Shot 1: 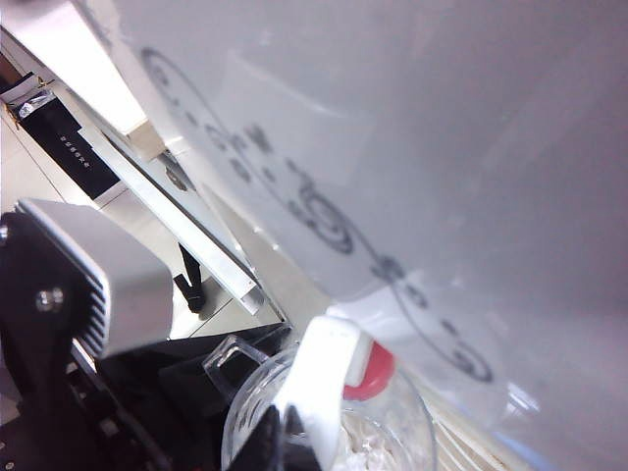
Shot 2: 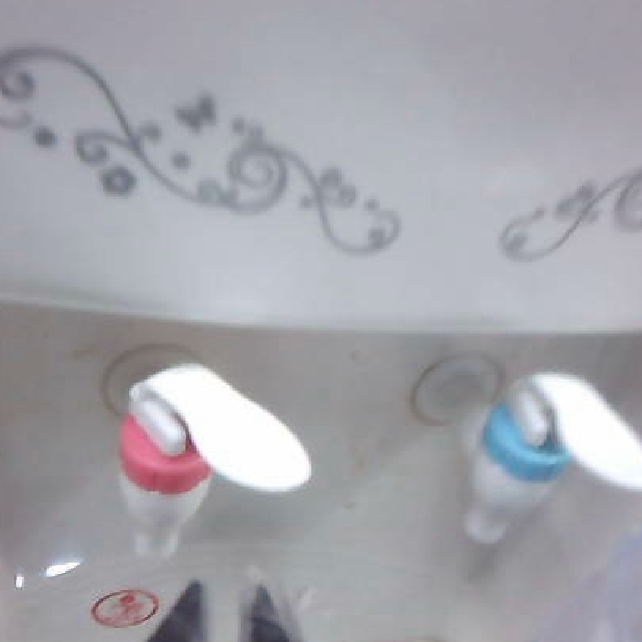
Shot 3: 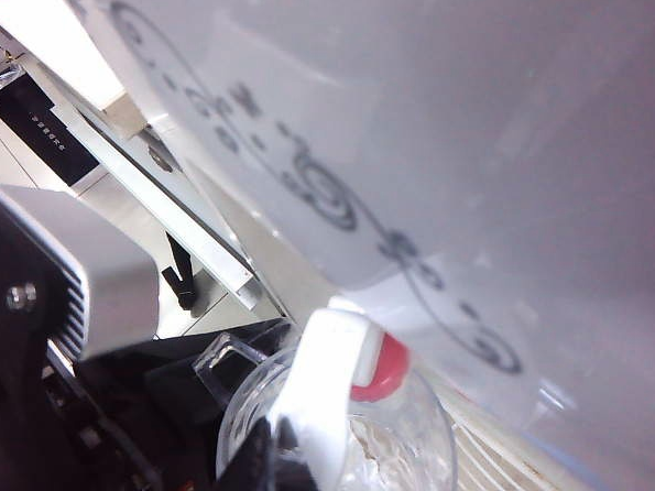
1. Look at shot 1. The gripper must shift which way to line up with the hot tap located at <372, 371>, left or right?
right
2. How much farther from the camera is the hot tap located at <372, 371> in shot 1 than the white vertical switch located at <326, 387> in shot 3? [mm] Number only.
28
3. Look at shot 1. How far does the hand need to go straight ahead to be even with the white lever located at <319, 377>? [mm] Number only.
8
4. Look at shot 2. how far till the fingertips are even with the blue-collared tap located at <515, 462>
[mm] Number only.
93
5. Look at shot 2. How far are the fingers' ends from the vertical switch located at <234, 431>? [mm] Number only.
62
